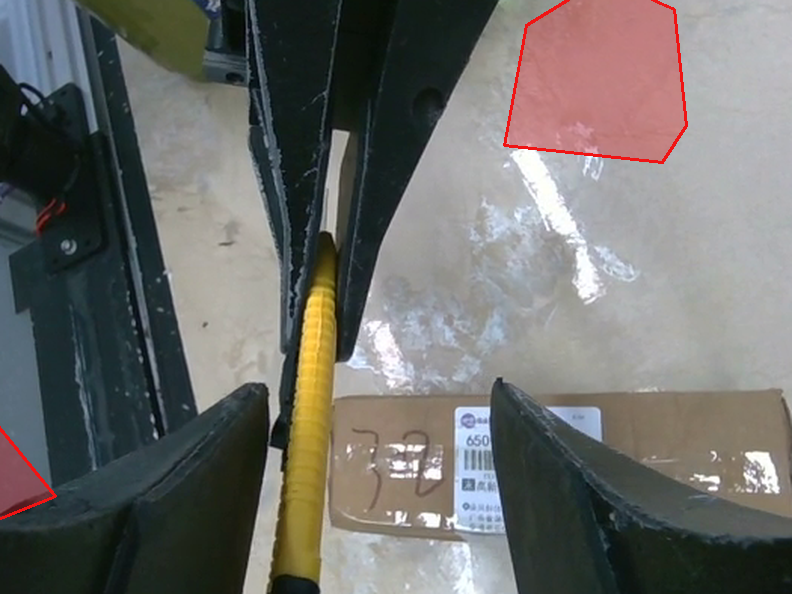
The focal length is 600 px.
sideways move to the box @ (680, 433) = Right by 5.7 inches
